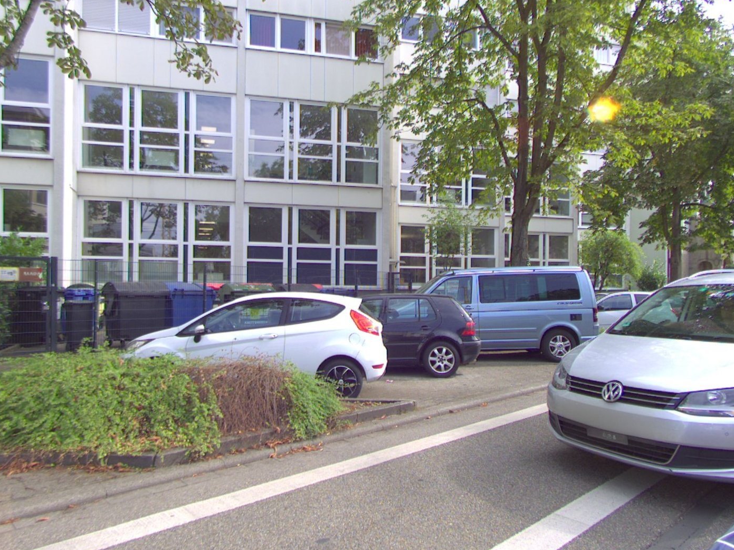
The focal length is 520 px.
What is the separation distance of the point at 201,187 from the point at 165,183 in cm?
122

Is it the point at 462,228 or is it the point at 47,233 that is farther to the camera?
the point at 462,228

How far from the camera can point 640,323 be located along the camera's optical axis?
523 centimetres

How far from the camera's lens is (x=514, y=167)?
14.9 m

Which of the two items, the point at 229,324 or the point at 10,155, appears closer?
the point at 229,324

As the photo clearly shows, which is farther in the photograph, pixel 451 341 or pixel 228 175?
pixel 228 175

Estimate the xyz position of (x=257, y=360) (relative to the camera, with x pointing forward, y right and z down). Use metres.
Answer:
(6.82, -1.46, 1.09)

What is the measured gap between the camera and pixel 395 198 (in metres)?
24.1

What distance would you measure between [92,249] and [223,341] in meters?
12.3

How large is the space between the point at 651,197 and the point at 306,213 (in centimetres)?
1363

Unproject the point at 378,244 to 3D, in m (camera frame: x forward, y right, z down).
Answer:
(19.80, 0.41, -1.10)

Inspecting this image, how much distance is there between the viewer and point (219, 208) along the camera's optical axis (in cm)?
1984

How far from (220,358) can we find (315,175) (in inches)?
584

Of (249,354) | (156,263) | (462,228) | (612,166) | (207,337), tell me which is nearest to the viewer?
(249,354)

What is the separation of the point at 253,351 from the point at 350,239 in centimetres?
1722

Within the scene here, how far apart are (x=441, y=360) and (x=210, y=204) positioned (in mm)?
13126

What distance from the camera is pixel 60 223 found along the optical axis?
14.7 metres

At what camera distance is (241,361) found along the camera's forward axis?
6.80 m

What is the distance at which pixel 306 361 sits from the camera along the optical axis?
22.7 feet

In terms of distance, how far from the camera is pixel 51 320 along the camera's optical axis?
11.4 meters

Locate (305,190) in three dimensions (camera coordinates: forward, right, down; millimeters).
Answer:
(18805, -2255, -2950)

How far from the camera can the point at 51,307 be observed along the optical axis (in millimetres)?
9755

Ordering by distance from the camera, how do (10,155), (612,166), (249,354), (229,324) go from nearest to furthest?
(249,354)
(229,324)
(10,155)
(612,166)
